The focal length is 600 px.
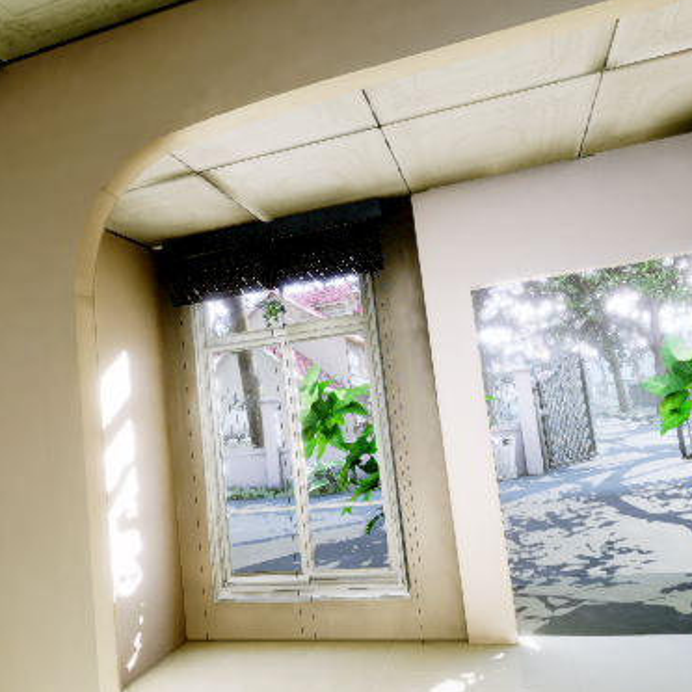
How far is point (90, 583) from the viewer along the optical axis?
73.2 inches

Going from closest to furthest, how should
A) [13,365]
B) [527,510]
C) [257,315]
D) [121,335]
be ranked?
[13,365] < [121,335] < [527,510] < [257,315]

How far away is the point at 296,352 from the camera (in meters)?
33.1

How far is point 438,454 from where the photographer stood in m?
3.68

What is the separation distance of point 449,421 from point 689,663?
1680 mm

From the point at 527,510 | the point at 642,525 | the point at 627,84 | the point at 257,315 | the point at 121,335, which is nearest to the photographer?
the point at 627,84

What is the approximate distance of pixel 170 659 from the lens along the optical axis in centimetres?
369

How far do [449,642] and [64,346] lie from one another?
2.84 m

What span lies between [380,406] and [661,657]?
197cm

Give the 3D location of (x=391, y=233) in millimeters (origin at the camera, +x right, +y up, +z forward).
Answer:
(288, 725, 3892)

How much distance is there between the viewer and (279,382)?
94.2ft

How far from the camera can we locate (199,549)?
13.0 feet

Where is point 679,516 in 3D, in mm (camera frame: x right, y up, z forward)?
(4413, -2270, 8049)

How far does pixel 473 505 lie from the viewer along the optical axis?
3564 mm

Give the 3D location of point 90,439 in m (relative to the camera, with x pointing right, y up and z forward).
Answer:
(-0.86, -0.32, 1.95)

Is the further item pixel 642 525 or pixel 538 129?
pixel 642 525

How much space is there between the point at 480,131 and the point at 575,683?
2.77 m

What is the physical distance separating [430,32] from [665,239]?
2.32 m

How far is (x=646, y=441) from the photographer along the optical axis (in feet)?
65.3

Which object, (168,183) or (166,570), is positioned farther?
(166,570)

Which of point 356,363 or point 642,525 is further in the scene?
point 356,363

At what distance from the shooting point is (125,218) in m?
3.67

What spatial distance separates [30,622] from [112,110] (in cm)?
173
